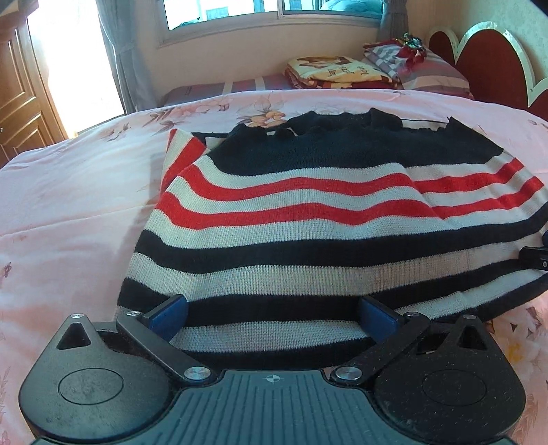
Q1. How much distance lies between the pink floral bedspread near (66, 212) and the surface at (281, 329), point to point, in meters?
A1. 0.309 m.

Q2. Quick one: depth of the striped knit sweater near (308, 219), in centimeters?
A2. 17.2 cm.

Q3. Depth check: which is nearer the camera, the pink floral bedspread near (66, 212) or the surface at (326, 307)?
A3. The surface at (326, 307).

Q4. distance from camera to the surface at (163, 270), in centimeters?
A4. 15.1 cm.

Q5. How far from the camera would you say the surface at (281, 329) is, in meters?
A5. 0.130 m.

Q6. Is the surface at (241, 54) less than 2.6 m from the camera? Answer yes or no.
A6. Yes.

